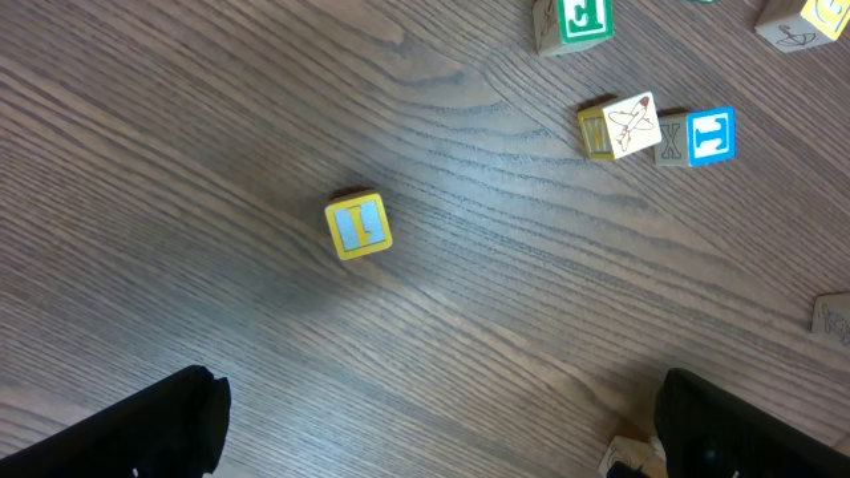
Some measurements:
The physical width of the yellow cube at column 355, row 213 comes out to 3.0 cm.
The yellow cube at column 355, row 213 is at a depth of 22.4 cm.
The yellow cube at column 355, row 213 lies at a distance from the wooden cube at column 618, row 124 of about 15.2 cm.
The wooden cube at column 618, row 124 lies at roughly 23.7 cm from the camera.
